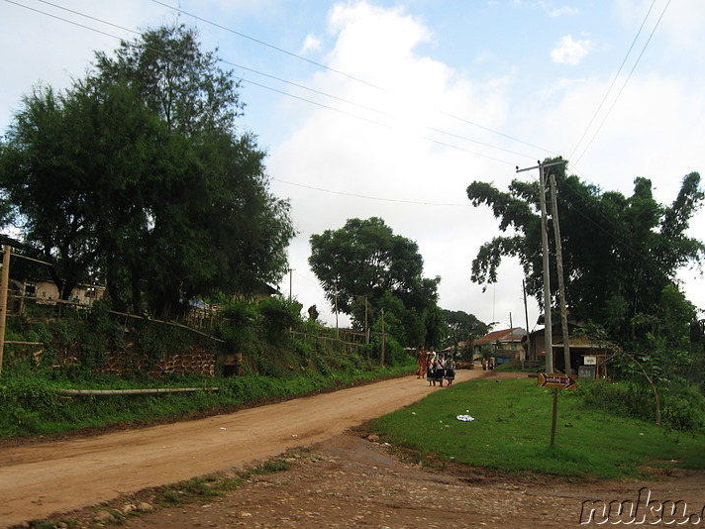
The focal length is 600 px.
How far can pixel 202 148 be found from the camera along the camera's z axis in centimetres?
2048

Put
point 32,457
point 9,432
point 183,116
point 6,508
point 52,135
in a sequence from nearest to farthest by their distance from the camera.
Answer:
point 6,508
point 32,457
point 9,432
point 52,135
point 183,116

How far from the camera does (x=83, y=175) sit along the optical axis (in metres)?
17.7

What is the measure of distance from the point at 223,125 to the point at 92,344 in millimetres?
9842

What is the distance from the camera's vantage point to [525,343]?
7621 cm

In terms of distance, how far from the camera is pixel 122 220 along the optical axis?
18.7 meters

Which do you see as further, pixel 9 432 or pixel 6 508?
pixel 9 432

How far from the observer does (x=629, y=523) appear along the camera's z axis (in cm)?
790

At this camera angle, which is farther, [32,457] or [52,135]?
[52,135]

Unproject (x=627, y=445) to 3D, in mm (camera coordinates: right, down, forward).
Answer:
(6756, 4444, 14703)

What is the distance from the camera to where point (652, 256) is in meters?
44.9

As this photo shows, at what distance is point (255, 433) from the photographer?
1535 cm

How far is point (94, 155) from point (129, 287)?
6.05 m

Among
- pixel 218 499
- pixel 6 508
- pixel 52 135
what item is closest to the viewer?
pixel 6 508

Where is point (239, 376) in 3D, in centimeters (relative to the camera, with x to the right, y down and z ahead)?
(-461, 457, 2459)

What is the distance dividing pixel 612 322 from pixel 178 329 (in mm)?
31651

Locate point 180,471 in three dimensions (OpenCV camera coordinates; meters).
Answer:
(-2.84, 3.41, 10.01)

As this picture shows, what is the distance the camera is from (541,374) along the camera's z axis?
13090 mm

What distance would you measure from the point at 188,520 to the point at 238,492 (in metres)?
1.75

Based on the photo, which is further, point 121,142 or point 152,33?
point 152,33

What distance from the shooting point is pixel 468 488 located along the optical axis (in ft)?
33.9

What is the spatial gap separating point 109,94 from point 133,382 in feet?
29.2

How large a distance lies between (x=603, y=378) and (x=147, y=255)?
20.6 m
